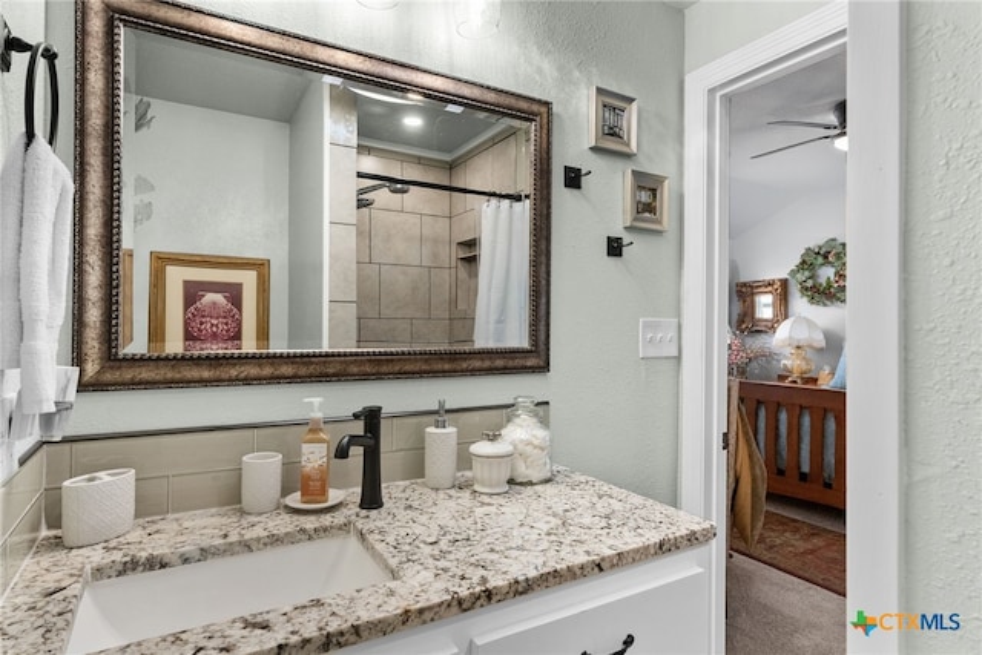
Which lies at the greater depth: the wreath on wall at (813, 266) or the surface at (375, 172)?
the wreath on wall at (813, 266)
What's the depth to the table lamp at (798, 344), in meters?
4.70 metres
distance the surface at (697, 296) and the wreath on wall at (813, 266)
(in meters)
3.16 metres
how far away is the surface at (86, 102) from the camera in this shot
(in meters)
1.40 metres
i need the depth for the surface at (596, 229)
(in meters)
2.07 metres
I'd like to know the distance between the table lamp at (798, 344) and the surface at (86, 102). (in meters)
4.45 metres
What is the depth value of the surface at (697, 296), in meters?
2.19 metres
